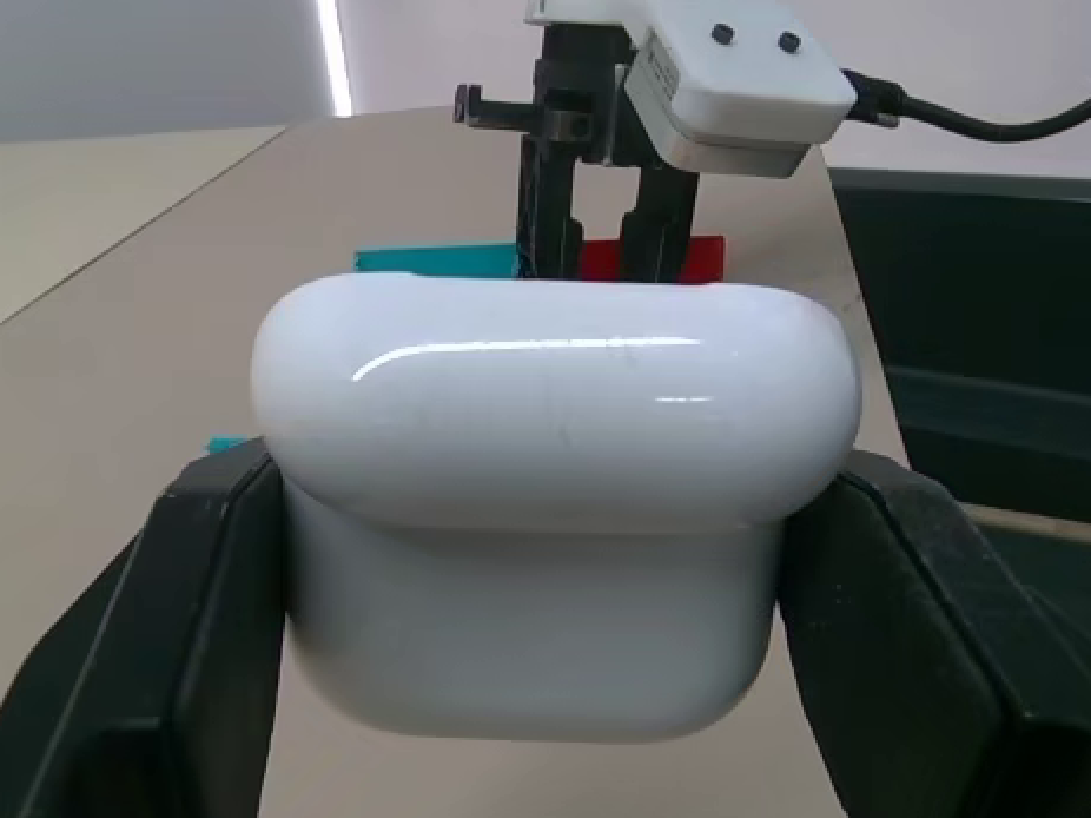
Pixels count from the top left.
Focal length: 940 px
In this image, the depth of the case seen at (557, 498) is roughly 8 cm.
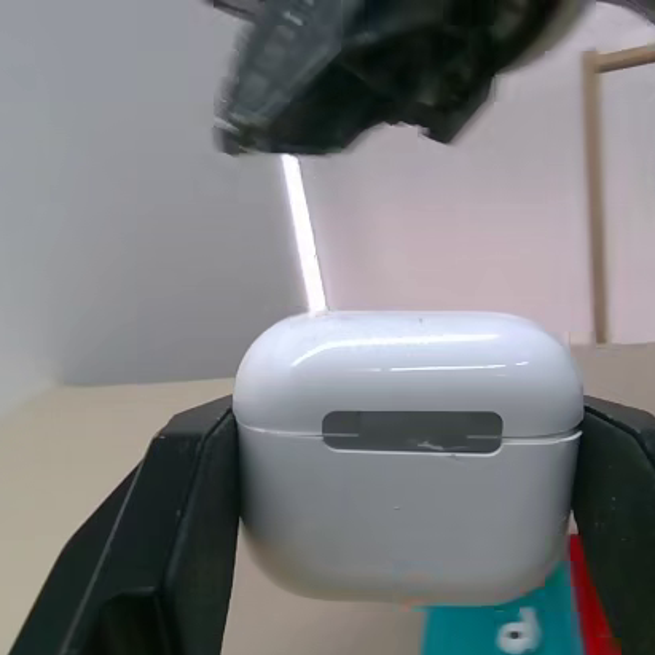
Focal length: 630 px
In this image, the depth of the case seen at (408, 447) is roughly 9 cm.
